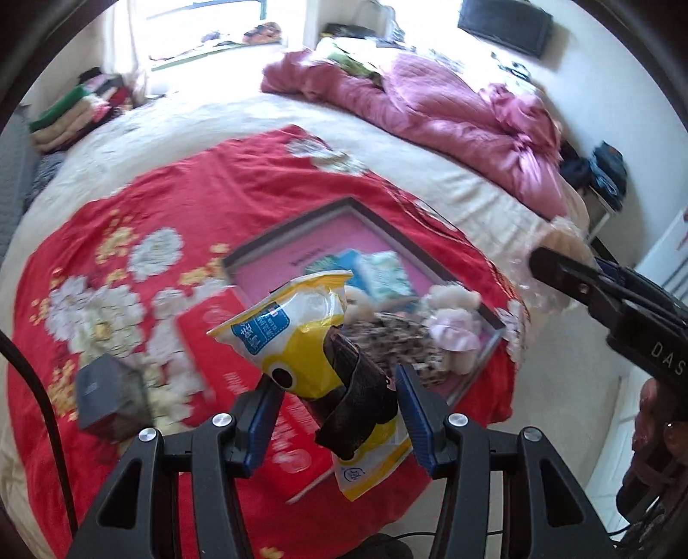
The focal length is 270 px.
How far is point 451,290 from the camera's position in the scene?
0.944 ft

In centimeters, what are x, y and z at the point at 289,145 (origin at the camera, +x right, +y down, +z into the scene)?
(-12.4, -36.7, 53.8)

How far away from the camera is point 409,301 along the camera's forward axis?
30.9 cm

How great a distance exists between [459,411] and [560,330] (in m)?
1.16

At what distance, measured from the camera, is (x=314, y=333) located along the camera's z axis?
0.304ft

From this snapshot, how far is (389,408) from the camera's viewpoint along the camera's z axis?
10.2 cm

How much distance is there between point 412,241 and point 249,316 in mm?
302

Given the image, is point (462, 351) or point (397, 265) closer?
point (462, 351)

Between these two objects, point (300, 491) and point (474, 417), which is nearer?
point (300, 491)

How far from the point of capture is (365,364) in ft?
0.32

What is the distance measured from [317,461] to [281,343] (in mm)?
117

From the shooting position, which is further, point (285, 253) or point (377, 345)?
point (285, 253)

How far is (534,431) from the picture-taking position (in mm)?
62

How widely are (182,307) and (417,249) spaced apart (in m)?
0.32

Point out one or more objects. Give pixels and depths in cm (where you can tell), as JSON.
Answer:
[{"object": "pale plush toy", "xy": [452, 318], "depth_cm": 26.2}, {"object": "red flat box", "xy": [241, 387]}, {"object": "red flowered cloth", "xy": [142, 207], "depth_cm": 39.8}, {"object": "small grey cube box", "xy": [112, 400]}]

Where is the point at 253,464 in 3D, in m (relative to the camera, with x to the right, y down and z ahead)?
(-0.028, 0.051, 0.068)

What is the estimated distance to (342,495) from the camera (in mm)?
207

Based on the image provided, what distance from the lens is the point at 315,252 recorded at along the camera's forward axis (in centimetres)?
36.1
